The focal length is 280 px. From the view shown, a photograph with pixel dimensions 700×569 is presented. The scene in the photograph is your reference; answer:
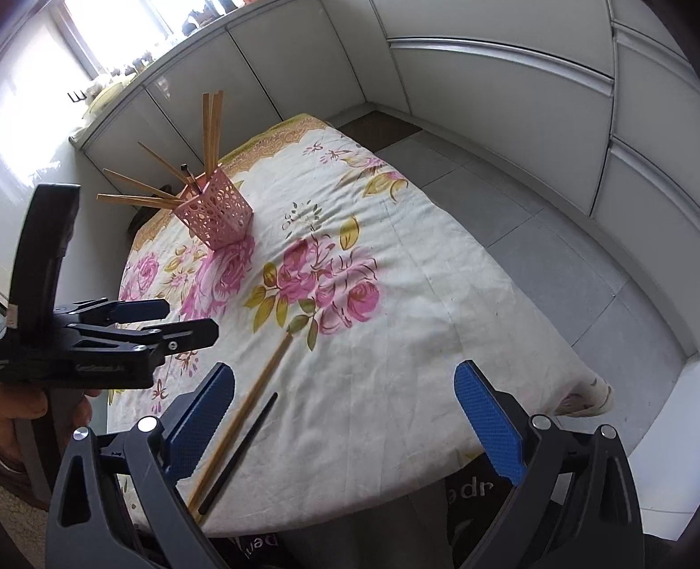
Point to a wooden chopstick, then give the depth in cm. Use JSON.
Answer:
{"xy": [246, 407], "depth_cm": 22.7}

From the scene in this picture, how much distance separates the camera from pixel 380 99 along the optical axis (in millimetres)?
1009

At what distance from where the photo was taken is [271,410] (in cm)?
21.8

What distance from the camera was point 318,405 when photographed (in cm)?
20.7

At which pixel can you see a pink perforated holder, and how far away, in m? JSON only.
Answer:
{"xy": [216, 217], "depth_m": 0.346}

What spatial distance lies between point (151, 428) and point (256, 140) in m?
0.709

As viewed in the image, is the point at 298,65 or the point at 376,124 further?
the point at 376,124

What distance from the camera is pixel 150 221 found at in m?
0.639

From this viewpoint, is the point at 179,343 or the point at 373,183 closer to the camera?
the point at 179,343

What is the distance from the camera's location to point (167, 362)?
0.304 metres

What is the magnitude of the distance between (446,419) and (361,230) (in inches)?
8.21

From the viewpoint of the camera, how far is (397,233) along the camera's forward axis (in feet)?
0.906

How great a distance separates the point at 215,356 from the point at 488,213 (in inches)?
26.77

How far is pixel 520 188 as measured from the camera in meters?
0.641

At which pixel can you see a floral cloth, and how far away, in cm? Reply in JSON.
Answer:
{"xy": [395, 352], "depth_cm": 21.0}

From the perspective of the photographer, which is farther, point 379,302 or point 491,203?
point 491,203

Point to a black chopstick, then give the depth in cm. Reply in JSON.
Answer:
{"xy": [240, 450], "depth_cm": 20.4}

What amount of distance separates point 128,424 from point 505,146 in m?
0.967

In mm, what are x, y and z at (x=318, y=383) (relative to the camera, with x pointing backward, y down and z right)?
(-219, 82, -26)

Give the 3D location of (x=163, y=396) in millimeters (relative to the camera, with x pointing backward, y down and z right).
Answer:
(-274, 143, -239)

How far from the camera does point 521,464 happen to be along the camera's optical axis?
0.054 m
